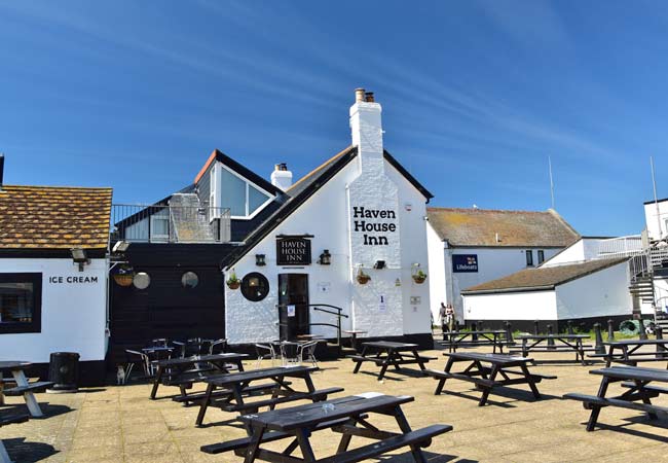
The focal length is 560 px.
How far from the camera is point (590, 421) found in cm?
667

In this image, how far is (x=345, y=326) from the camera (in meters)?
17.5

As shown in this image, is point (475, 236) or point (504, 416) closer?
point (504, 416)

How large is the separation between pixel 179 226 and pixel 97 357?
6.70m

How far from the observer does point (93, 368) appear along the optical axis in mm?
11836

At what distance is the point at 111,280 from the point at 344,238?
700 cm

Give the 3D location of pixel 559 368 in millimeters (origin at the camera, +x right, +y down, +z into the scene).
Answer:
(5101, 3102, 12648)

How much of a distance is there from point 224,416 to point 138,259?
8592 mm

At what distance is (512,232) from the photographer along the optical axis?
37.2m

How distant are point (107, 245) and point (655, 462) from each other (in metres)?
10.9

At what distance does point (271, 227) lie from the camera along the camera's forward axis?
55.6 ft

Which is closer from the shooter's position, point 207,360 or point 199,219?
point 207,360

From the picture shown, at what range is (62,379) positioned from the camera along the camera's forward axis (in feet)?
35.9

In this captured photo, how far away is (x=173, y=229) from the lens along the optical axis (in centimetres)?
1784

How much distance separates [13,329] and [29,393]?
378 cm

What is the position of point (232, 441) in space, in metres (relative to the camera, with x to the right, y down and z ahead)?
(-0.90, 1.87, 4.99)

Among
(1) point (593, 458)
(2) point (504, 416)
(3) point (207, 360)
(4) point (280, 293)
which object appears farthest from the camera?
(4) point (280, 293)

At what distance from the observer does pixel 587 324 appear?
2531 centimetres

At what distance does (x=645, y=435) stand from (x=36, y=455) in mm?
6860

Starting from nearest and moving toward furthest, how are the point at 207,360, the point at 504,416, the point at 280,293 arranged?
the point at 504,416
the point at 207,360
the point at 280,293

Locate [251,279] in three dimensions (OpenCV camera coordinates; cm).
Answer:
(-246, 142, 1661)

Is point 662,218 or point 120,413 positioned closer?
point 120,413

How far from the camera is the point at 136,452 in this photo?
6.34 meters
